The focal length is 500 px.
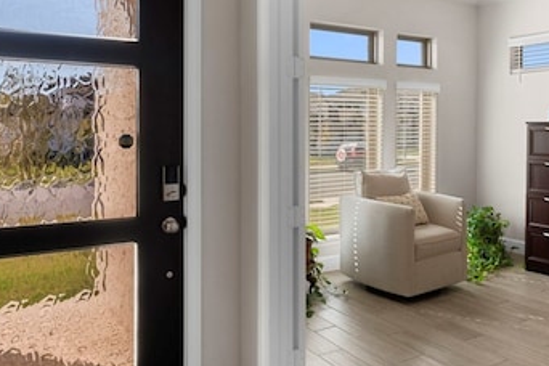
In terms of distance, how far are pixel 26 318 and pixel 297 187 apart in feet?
3.87

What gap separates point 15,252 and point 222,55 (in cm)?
113

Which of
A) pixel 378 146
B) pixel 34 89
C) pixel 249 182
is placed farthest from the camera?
pixel 378 146

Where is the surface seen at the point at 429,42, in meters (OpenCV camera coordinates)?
(1.73, -1.57, 5.44)

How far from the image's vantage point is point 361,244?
14.0ft

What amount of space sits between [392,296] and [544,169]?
77.2 inches

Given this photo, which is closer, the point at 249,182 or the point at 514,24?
the point at 249,182

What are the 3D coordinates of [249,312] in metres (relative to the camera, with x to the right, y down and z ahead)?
(-0.11, 0.57, 2.30)

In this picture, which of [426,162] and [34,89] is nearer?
[34,89]

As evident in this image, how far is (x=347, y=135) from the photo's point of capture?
494cm

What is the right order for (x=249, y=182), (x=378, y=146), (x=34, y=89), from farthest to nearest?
(x=378, y=146)
(x=249, y=182)
(x=34, y=89)

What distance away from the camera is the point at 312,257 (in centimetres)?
415

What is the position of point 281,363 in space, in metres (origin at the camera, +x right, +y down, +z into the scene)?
(0.03, 0.76, 2.22)

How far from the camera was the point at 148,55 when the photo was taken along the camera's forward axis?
205cm

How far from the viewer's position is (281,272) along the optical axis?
2.18 m

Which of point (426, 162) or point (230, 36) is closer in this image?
point (230, 36)

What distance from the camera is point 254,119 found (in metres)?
2.17

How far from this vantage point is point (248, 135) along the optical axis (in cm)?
222

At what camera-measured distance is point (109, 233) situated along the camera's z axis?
2056 millimetres

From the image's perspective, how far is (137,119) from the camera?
2.06 m

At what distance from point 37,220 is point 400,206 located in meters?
2.76

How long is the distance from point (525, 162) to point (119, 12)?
4662 millimetres

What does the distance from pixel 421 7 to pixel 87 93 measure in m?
4.29
